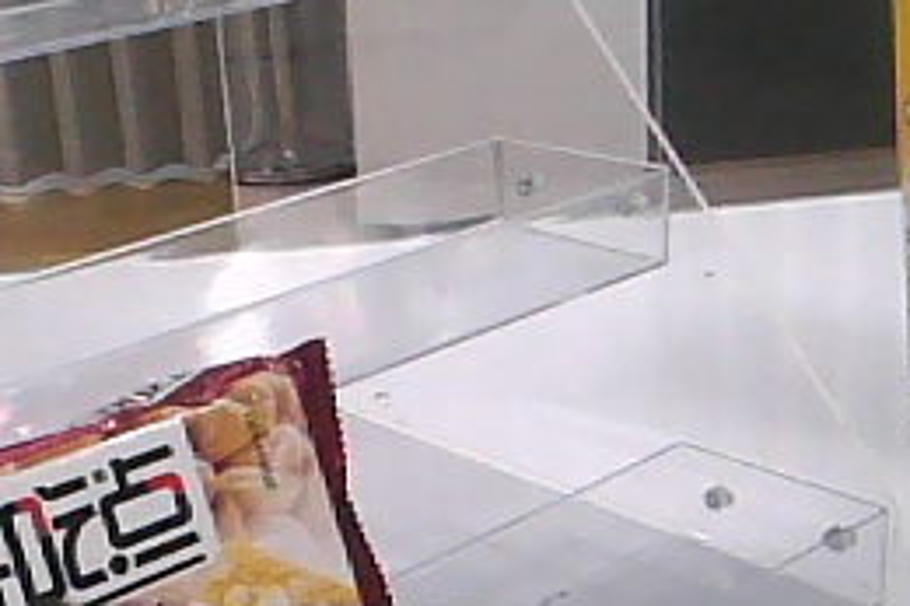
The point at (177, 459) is 4.6 inches above the work surface.
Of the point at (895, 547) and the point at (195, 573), the point at (195, 573) is higher.
